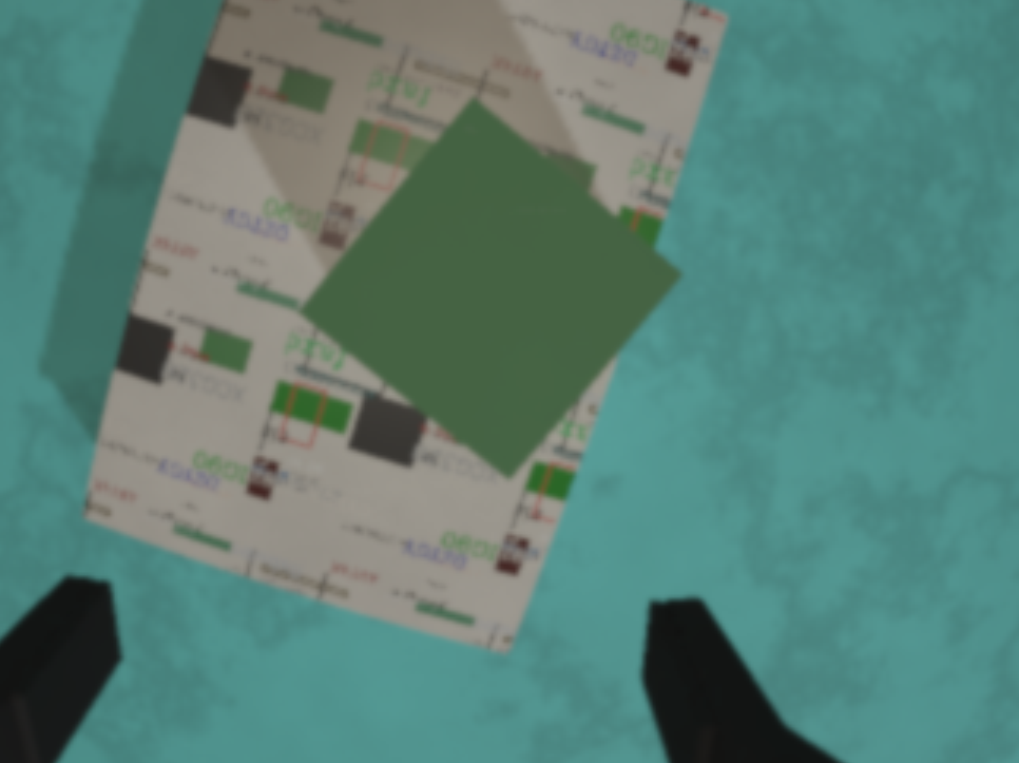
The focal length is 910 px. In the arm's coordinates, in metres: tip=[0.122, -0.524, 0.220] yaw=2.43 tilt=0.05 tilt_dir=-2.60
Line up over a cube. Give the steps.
Cube: pixel (492, 289)
Spot straight below the gripper: (412, 406)
Error right in the picture ≈ 0.017 m
Error up in the picture ≈ 0.036 m
Picture right, in the arm's axes = (cos(yaw), sin(yaw)) = (cos(2.43), sin(2.43)) = (-0.757, 0.653)
Picture up, in the arm's axes = (-sin(yaw), cos(yaw)) = (-0.653, -0.757)
Move = error right × picture right + error up × picture up = 0.017 × (-0.757, 0.653) + 0.036 × (-0.653, -0.757) = (-0.036, -0.016) m
Target = tip + move = (0.122, -0.524) + (-0.036, -0.016) = (0.086, -0.540) m
Length of the move = √((-0.036)² + (-0.016)²) = 0.039 m
Lined up before moving (within 0.02 m)? 0.039 ≥ 0.02, so no
